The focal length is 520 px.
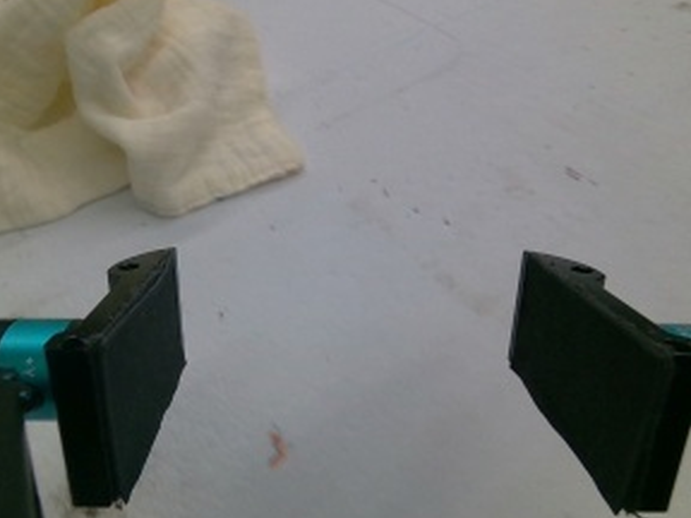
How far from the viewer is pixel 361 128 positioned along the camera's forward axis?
271mm

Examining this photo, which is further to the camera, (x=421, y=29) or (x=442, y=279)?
(x=421, y=29)

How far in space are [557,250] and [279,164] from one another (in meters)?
0.127

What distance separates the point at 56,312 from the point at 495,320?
164 millimetres

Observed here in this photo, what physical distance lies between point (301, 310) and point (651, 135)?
0.215 metres

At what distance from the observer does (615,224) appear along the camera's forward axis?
0.240m

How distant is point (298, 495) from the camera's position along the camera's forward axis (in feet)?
0.503

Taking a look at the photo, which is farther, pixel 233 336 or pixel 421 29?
pixel 421 29

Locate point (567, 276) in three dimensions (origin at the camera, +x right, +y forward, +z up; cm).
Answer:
(3.8, 9.3, -0.3)

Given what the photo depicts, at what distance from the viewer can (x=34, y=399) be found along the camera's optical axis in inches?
2.83

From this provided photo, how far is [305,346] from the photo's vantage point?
0.186 metres

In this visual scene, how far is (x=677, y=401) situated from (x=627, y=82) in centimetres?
30.2

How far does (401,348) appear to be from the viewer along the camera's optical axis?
0.189m

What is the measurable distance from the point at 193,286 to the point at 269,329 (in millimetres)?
36

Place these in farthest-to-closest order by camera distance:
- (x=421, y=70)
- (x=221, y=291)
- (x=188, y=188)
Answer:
(x=421, y=70) → (x=188, y=188) → (x=221, y=291)

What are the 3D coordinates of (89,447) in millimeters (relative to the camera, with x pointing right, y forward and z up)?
(-35, 68, -26)

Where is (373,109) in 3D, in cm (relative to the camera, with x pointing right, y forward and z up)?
(1.4, 28.3, 8.1)

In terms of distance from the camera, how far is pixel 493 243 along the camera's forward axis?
22.6cm

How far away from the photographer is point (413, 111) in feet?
0.934

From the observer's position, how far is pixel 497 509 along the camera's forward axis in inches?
6.18

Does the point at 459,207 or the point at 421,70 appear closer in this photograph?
the point at 459,207

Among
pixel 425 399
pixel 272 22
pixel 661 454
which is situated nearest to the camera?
pixel 661 454

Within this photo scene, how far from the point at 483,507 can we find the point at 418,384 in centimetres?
4.1
